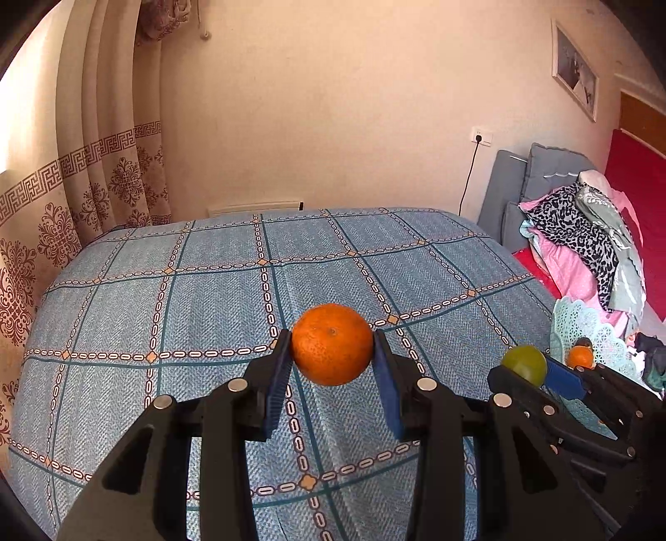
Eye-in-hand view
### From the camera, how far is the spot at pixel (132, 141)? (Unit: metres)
Roughly 0.465m from the viewpoint.

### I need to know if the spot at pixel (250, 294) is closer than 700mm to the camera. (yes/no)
Yes

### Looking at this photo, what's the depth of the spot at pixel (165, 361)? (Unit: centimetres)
19.4cm from the camera.

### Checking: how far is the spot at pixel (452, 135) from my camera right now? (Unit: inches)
It's roughly 42.5in from the lens.

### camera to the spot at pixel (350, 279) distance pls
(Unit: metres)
The depth is 0.323m.

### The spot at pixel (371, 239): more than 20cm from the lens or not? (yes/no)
Yes

